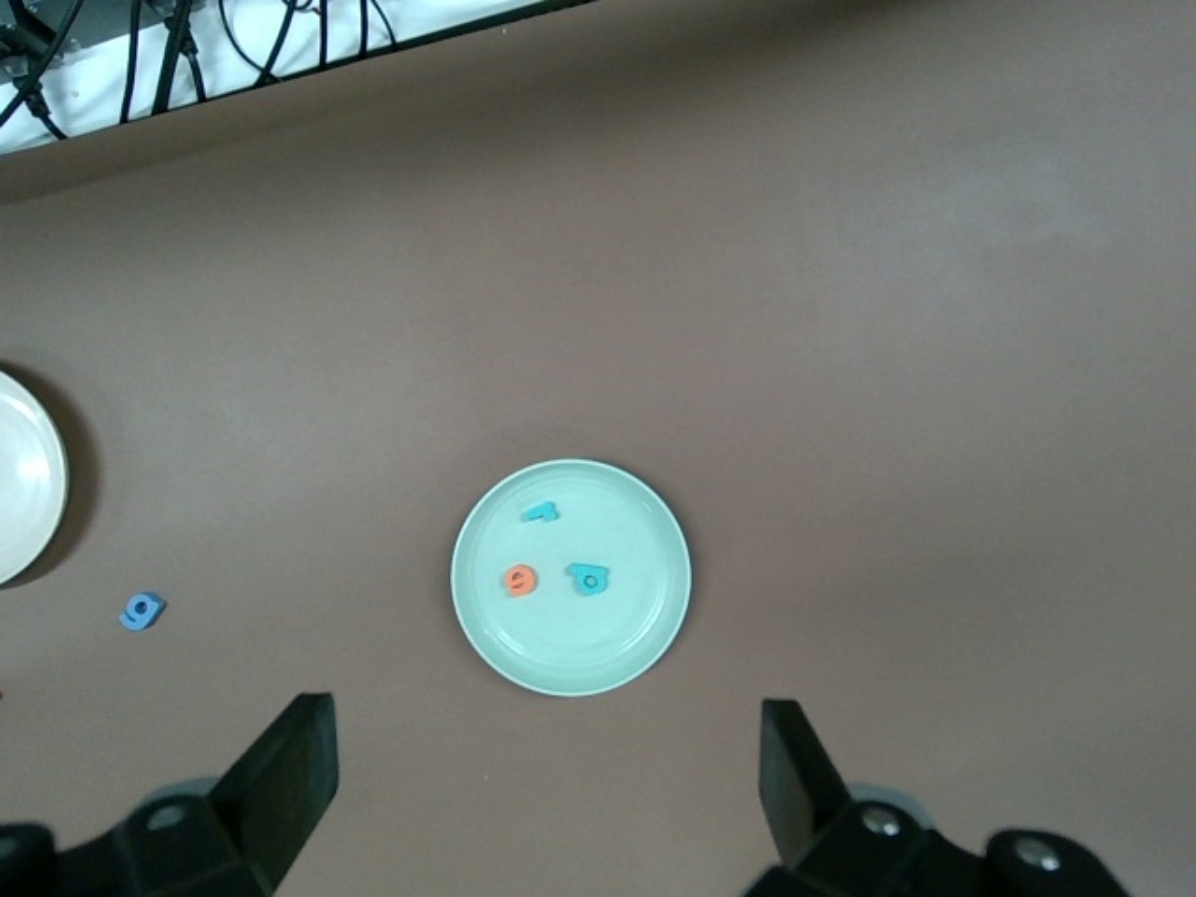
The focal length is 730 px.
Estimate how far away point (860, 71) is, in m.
0.62
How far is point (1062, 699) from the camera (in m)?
0.64
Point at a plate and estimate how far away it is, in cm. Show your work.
Position in the image: (570, 559)
Opposite edges: (487, 493), (655, 661)
Span in the image = sqrt((655 - 487)^2 + (661 - 493)^2) = 238 px
Physical span: about 20.0 cm
Distance = focal length * physical span / span in the image = 730 * 20.0 / 238 = 61.3 cm
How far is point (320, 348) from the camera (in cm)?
61.9
